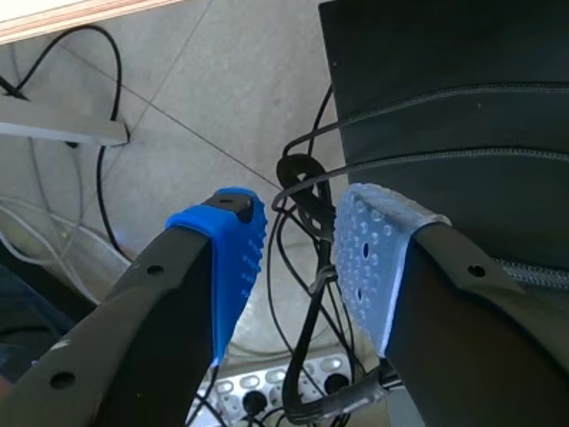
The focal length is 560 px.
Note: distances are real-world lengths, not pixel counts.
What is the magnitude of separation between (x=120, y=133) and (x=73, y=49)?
0.563ft

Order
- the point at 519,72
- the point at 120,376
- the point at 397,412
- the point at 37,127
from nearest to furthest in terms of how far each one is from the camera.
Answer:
the point at 120,376 → the point at 519,72 → the point at 397,412 → the point at 37,127

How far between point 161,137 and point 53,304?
297 mm

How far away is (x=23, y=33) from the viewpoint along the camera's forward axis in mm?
149

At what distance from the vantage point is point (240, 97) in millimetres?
854

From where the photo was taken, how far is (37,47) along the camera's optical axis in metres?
0.882

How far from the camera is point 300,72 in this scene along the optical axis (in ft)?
2.760

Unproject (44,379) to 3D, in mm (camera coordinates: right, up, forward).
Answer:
(-28, -19, 65)

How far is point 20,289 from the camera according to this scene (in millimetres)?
789

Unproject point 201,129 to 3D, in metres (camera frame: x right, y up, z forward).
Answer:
(-0.129, 0.131, 0.864)

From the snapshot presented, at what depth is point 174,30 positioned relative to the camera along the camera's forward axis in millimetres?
855

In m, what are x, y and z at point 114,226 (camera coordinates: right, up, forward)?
(-0.274, -0.020, 0.893)

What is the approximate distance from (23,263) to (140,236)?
179mm

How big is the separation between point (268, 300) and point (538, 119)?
0.582 m

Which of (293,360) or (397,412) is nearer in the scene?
(397,412)

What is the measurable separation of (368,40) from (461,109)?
0.236 ft

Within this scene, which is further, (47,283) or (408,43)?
(47,283)

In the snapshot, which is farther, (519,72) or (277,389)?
(277,389)

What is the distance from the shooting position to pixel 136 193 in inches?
34.82

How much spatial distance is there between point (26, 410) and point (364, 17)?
13.17 inches

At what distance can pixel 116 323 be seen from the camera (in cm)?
7.6

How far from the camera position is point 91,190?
883mm

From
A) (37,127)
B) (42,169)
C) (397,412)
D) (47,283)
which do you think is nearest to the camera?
(397,412)
